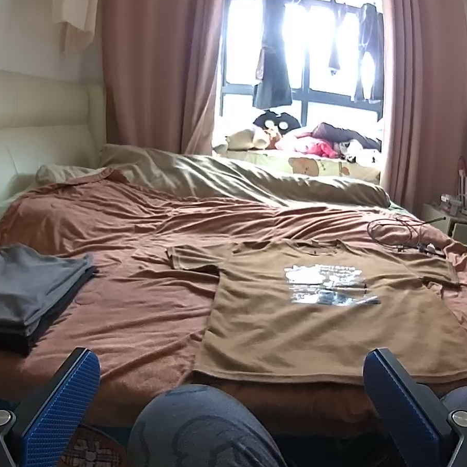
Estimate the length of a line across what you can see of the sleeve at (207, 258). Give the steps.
Actual size ≈ 15.7 cm
Edge pixels: (171, 261), (229, 257)
Size in the image = √((229 - 171)² + (261 - 257)²) = 58 px
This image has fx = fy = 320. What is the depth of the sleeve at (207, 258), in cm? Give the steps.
Depth = focal length × actual size / size in the image = 320 × 15.7 / 58 = 86.6 cm
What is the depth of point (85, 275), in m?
0.652
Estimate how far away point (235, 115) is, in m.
2.545
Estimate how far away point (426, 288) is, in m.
0.691
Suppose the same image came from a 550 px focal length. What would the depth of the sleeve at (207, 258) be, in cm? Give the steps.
Depth = focal length × actual size / size in the image = 550 × 15.7 / 58 = 148.9 cm
